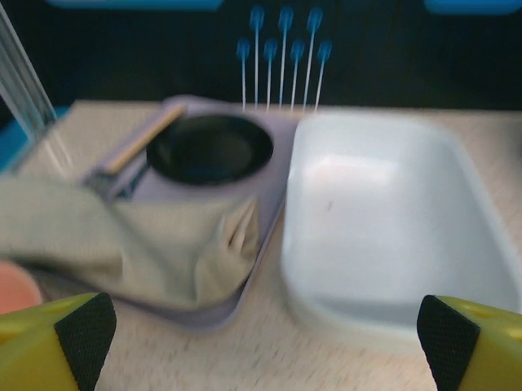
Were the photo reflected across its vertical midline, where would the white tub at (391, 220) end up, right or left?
left
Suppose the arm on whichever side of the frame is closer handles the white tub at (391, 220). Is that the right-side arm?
yes
